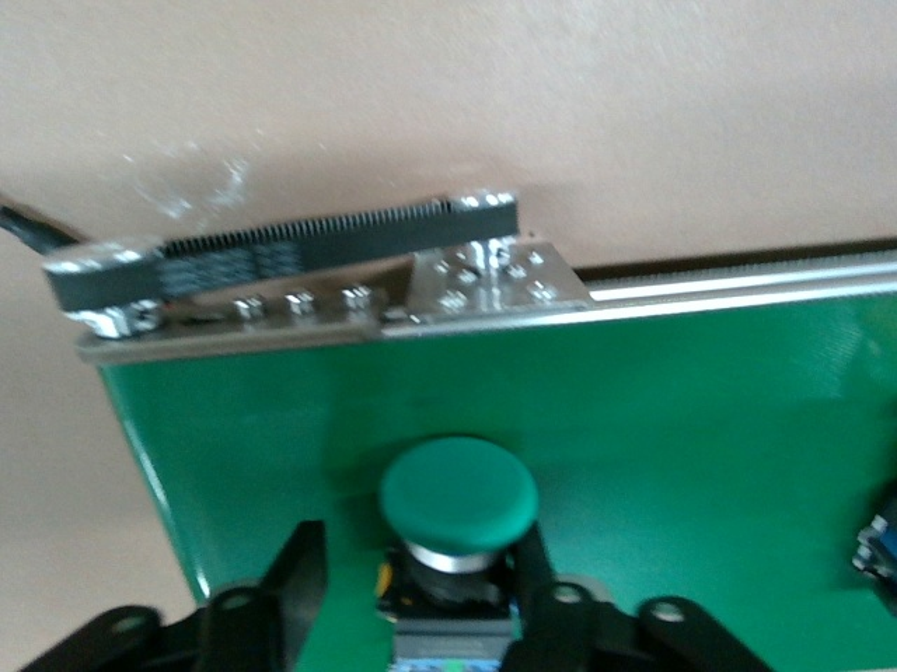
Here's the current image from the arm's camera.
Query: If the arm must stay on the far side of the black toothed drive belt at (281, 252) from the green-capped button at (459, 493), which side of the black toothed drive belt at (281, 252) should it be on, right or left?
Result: Left
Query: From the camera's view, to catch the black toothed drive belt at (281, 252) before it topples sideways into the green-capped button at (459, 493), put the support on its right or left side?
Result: Right
